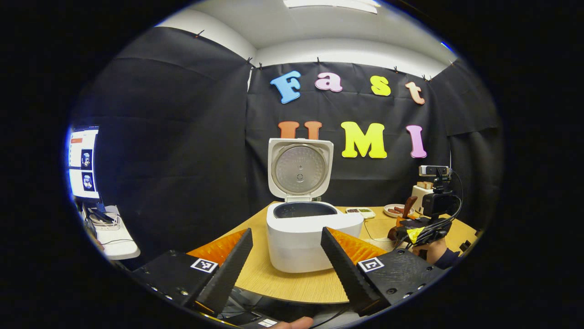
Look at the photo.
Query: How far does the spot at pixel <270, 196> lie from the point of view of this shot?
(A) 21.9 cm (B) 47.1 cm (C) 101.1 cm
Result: (C)
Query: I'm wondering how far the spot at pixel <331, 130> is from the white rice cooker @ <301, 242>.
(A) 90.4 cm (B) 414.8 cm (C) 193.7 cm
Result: (A)
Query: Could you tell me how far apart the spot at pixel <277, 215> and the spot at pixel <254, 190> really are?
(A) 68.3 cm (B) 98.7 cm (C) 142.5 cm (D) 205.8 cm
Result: (A)
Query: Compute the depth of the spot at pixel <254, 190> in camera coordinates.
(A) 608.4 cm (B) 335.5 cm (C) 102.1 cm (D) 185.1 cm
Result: (C)
